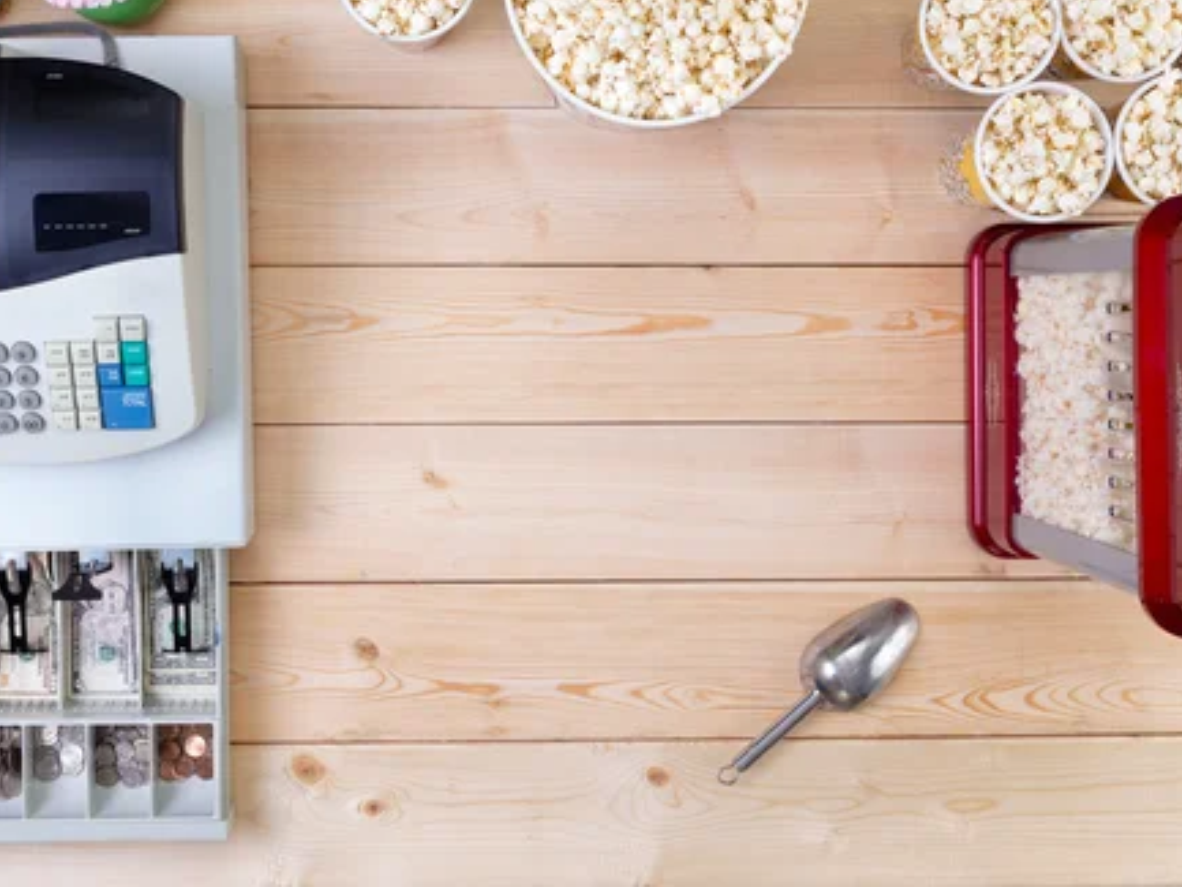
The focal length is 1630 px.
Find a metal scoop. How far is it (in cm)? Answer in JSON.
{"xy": [842, 670], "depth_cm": 150.7}
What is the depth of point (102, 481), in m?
1.427
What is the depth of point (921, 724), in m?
1.560
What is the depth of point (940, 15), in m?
1.457
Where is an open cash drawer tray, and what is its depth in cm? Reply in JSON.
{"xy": [58, 708], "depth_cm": 146.0}
